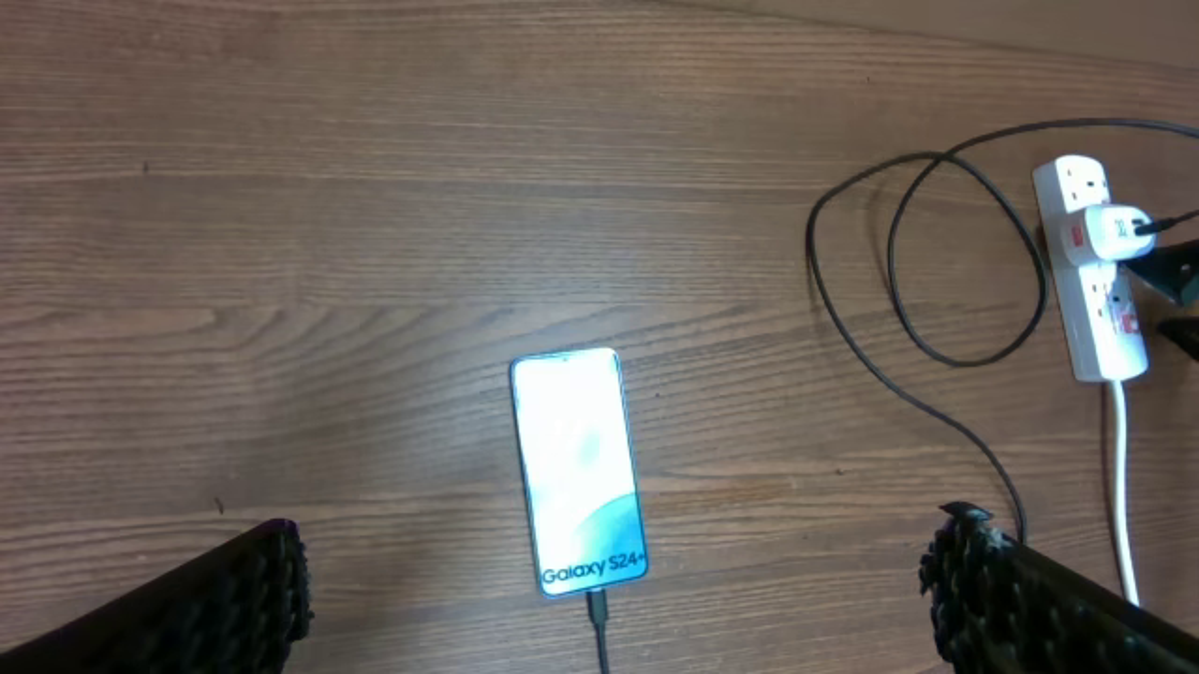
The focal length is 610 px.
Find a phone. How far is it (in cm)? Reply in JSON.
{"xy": [568, 390], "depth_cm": 41.7}
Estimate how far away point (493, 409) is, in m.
0.411
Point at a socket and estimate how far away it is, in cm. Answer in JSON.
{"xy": [1110, 358], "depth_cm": 52.6}
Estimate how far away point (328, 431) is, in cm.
38.3
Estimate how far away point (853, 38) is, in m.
0.543
